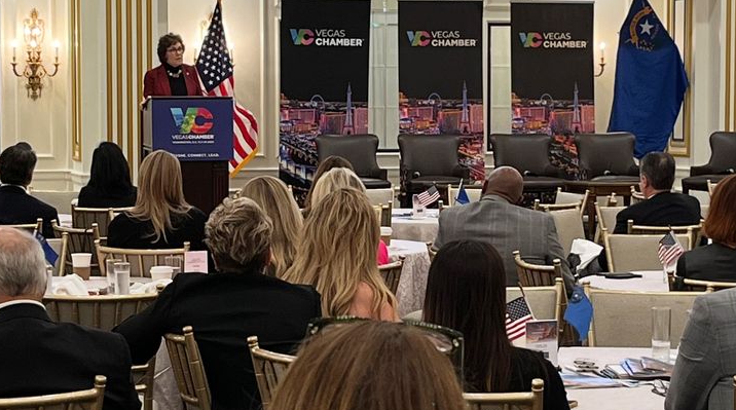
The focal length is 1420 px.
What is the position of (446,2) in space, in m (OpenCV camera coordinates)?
(0.81, -2.10, 14.71)

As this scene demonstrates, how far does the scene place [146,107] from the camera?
10.5m

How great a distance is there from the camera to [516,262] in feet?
22.0

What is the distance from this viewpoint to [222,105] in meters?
10.1

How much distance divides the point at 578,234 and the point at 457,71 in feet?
19.1

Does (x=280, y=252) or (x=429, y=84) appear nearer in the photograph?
(x=280, y=252)

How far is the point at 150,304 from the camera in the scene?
4827 millimetres

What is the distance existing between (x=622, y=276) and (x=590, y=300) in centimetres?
152

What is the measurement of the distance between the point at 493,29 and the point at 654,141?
2.15m

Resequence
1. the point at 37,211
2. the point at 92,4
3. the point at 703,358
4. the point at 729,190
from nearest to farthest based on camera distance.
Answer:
the point at 703,358, the point at 729,190, the point at 37,211, the point at 92,4

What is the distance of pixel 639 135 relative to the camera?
1543cm

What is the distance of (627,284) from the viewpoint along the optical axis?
6433mm

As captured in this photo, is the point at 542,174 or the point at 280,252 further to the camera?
the point at 542,174

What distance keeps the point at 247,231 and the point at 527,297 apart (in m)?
1.24

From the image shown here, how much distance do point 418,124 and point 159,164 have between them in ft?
25.9

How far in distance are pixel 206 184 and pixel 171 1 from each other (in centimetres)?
556

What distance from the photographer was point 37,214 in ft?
27.0

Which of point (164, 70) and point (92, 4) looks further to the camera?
point (92, 4)

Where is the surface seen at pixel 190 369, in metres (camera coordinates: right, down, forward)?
(-0.55, 0.51, 4.42)

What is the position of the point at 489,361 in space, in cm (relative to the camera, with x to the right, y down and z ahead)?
(30, 39, 356)

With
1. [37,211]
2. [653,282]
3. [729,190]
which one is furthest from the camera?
[37,211]

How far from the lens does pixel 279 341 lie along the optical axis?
4.34 m

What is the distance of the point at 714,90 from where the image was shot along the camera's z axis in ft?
49.8
